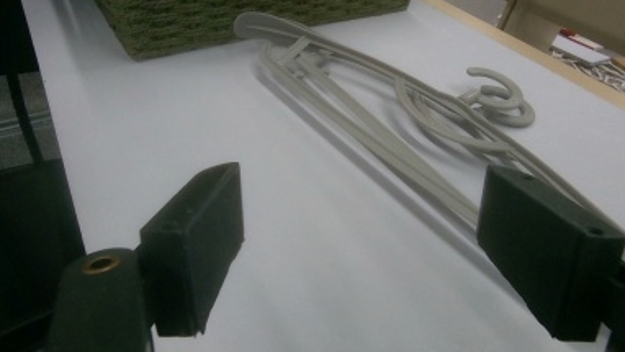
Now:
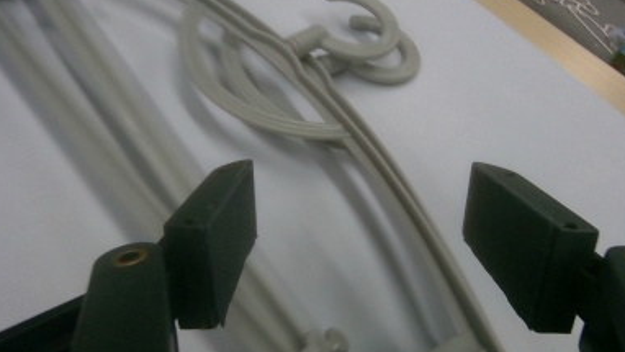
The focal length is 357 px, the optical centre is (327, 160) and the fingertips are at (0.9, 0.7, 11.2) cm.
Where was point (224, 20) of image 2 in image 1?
[420, 87]
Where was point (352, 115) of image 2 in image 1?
[508, 139]
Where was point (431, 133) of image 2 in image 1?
[554, 155]
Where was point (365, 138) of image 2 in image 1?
[522, 151]
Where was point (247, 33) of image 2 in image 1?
[435, 94]
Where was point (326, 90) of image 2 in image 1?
[488, 125]
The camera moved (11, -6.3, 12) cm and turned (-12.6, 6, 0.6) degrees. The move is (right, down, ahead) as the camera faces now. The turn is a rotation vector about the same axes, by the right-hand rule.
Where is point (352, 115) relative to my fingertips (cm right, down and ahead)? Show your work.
In image 1: (508, 139)
Lens distortion: small
With the camera's turn undone = (508, 139) rotated by (12.6, -6, -0.6) degrees = (468, 59)
Parallax in x = 468 − 352 = 116 px
Pixels from centre = 468 − 327 = 141 px
Depth = (focal length × move right − pixels from centre × move ahead) / parallax = (357 × 11 − 141 × 12) / 116 = (3927 − 1692) / 116 = 2235 / 116 = 19.3 cm
Right of the camera = (x − centre x) × depth / focal length = (352 − 327) × 19.3 / 357 = 1.4 cm
Down from the camera = (y − centre y) × depth / focal length = (115 − 160) × 19.3 / 357 = -2.4 cm
Offset = (right, down, depth) − fingertips = (1.4, -2.4, 19.3) − (0.9, 0.7, 11.2) = (0.5, -3.1, 8.1) cm
Is that point where the fingertips would close? no
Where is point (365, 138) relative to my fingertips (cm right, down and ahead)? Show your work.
In image 1: (522, 151)
Lens distortion: small
With the camera's turn undone = (522, 151) rotated by (12.6, -6, -0.6) degrees = (480, 71)
Parallax in x = 480 − 365 = 115 px
Pixels from centre = 480 − 327 = 153 px
Depth = (focal length × move right − pixels from centre × move ahead) / parallax = (357 × 11 − 153 × 12) / 115 = (3927 − 1836) / 115 = 2091 / 115 = 18.2 cm
Right of the camera = (x − centre x) × depth / focal length = (365 − 327) × 18.2 / 357 = 1.9 cm
Down from the camera = (y − centre y) × depth / focal length = (138 − 160) × 18.2 / 357 = -1.1 cm
Offset = (right, down, depth) − fingertips = (1.9, -1.1, 18.2) − (0.9, 0.7, 11.2) = (1.0, -1.8, 7.0) cm
Is that point where the fingertips would close? no
